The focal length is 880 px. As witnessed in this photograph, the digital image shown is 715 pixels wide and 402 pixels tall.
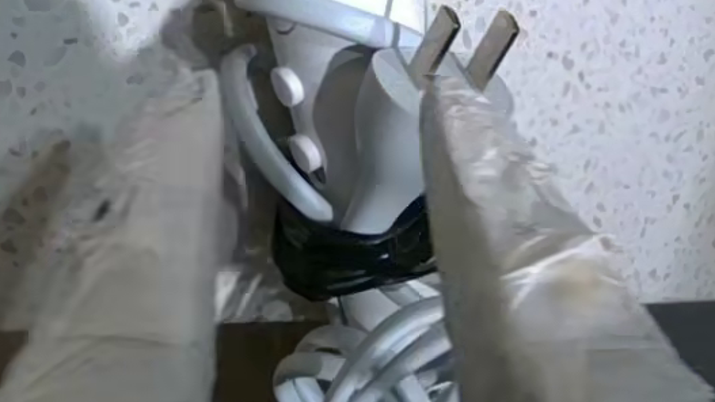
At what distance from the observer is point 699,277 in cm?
37.0

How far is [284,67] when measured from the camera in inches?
7.44

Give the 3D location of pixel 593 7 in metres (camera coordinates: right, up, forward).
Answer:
(0.074, 0.062, 0.287)

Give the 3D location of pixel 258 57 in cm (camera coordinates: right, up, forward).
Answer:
(-2.3, 3.2, 19.4)

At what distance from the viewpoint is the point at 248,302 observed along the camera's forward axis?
23.6cm

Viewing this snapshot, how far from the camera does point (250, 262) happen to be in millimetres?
232

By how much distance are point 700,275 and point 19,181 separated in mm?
280

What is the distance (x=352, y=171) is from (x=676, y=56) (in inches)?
6.83

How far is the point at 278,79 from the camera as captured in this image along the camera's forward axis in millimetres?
189

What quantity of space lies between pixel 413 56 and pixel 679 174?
19.0 cm

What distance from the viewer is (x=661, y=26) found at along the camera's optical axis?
308 millimetres

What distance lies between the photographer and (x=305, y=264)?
0.661 ft

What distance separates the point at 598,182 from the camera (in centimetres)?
31.6

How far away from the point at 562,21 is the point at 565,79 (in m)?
0.019

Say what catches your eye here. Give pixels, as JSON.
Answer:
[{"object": "coiled cord", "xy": [366, 397]}]
